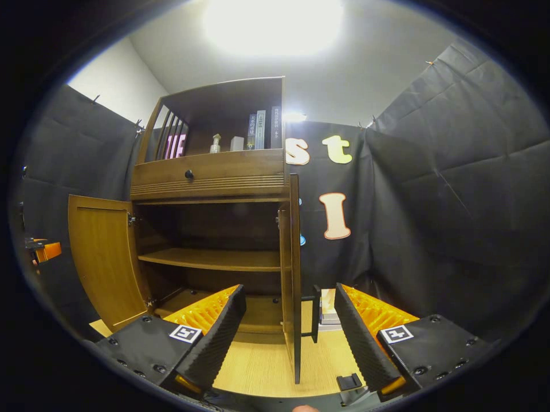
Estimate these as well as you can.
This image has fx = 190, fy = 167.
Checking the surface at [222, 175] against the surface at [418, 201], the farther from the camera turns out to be the surface at [418, 201].
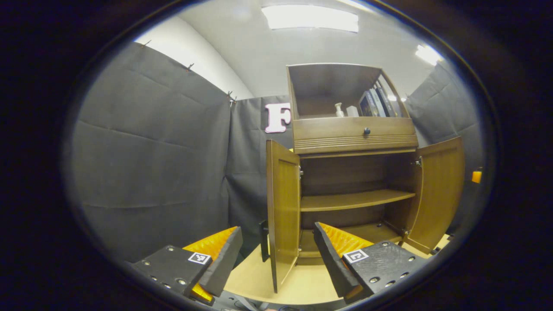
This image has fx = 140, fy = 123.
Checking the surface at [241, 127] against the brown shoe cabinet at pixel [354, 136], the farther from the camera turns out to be the surface at [241, 127].
